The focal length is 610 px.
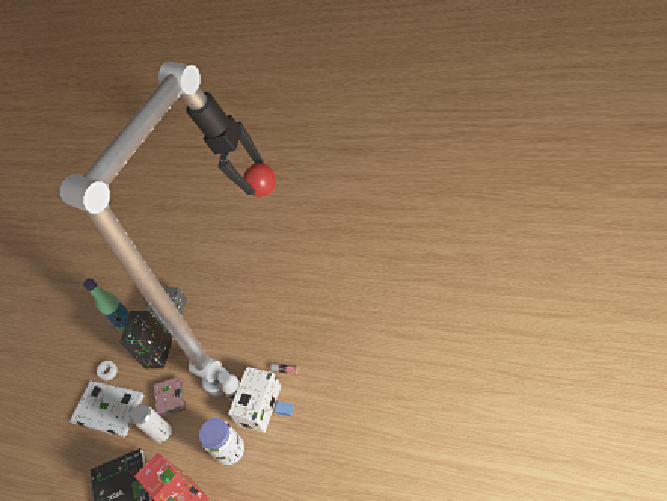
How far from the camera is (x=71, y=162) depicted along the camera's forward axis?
2264 mm

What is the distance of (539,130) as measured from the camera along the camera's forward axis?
188.7 centimetres

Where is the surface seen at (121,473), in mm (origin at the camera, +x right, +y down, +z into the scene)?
(-527, 551, 1456)

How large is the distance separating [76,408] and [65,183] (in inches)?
33.76

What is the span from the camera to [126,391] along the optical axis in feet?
5.256

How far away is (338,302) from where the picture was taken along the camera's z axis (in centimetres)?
166.0

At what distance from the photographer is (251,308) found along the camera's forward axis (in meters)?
1.702

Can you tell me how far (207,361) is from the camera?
146.4cm

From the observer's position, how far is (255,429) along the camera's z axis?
4.842ft

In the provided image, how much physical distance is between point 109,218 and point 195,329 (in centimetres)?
69.7

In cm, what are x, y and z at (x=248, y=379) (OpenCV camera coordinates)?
(-21.4, 31.8, 148.2)

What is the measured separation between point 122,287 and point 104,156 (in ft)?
2.881

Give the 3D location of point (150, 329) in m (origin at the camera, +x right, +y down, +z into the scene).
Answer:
(-0.487, 0.209, 1.570)

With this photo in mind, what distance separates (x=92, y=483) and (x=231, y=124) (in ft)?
3.079

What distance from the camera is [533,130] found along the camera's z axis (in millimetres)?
1892

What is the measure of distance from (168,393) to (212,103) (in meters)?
0.763

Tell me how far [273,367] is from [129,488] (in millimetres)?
457

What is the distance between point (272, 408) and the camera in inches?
59.16
